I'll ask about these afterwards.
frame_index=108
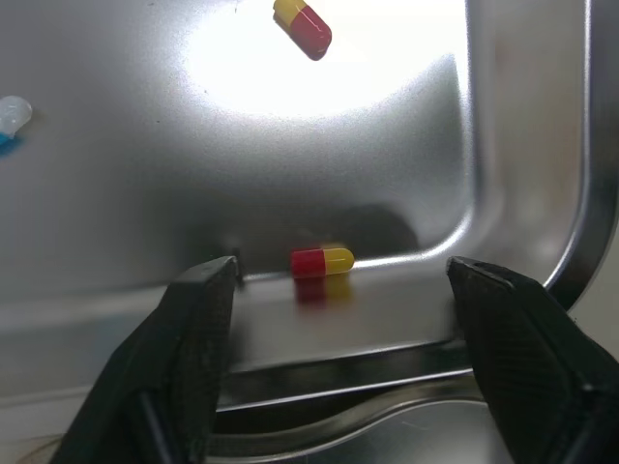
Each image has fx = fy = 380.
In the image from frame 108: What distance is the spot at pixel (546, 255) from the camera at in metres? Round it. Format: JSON {"result_m": 0.10}
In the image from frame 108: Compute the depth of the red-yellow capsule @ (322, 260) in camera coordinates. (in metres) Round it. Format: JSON {"result_m": 0.11}
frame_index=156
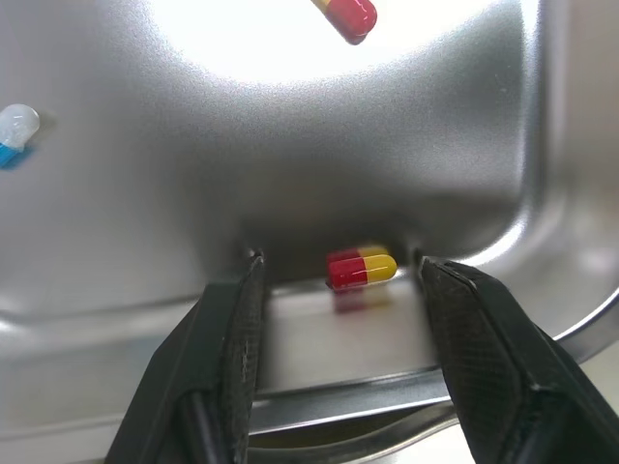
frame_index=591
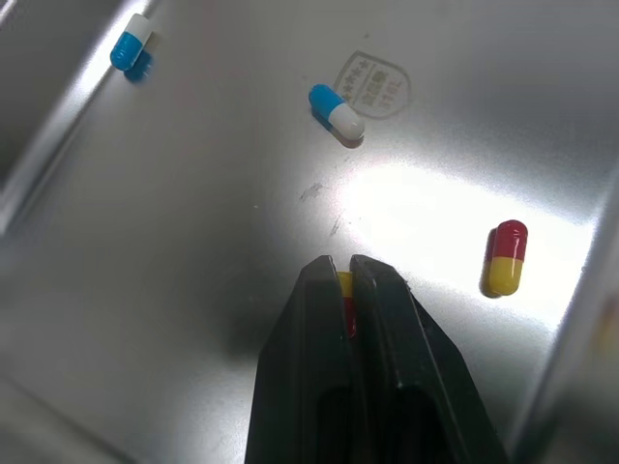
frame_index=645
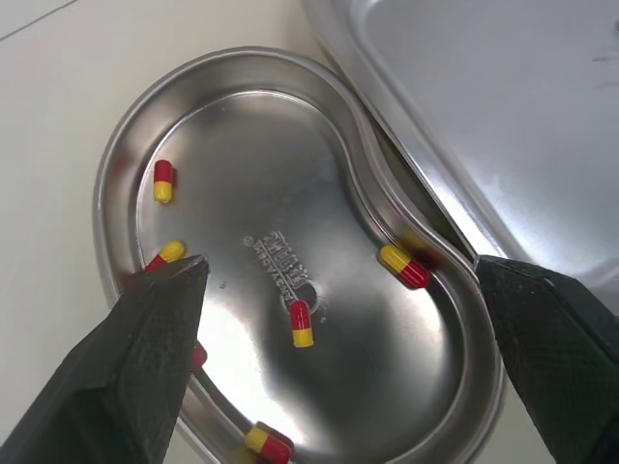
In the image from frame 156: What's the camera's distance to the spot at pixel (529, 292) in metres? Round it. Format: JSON {"result_m": 0.09}
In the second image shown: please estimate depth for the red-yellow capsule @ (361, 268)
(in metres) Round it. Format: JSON {"result_m": 0.10}
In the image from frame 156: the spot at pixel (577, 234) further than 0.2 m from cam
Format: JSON {"result": false}
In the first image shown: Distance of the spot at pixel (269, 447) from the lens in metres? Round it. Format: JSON {"result_m": 0.10}
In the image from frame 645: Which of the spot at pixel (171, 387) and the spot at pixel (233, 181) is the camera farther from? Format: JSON {"result": "spot at pixel (233, 181)"}
